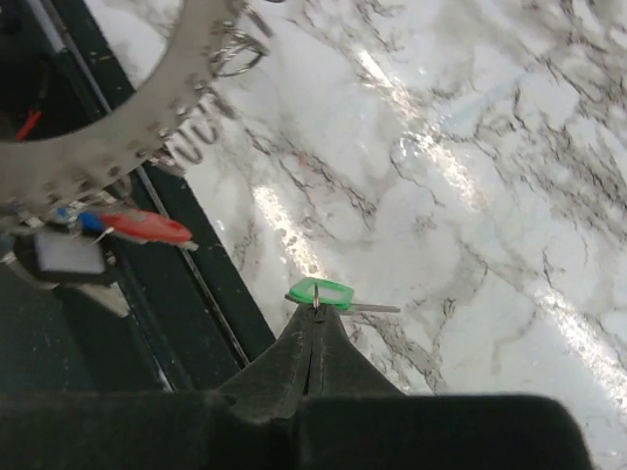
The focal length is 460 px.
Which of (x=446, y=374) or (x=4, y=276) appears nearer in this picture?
(x=446, y=374)

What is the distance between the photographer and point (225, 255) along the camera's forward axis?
0.373 meters

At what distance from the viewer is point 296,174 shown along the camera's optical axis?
359 mm

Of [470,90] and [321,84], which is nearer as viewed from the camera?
[470,90]

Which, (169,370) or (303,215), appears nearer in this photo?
(303,215)

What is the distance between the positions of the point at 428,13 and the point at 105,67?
0.932ft

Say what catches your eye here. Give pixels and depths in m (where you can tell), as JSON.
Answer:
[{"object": "green key", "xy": [319, 294]}, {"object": "red key", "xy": [146, 227], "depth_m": 0.190}]

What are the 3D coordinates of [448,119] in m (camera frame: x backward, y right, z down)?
(-0.327, 0.097, -0.082)

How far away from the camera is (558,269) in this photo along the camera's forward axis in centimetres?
29.6

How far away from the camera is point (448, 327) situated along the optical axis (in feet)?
1.032

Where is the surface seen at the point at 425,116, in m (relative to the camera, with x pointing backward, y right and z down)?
(-0.332, 0.081, -0.086)

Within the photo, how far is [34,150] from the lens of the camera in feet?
0.476

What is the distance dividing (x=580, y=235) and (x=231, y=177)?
26.1cm

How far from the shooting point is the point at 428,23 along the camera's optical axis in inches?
13.28

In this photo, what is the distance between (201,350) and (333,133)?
0.201m

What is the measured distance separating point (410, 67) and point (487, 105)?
0.063 m

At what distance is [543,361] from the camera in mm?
294

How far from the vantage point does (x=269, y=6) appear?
378mm
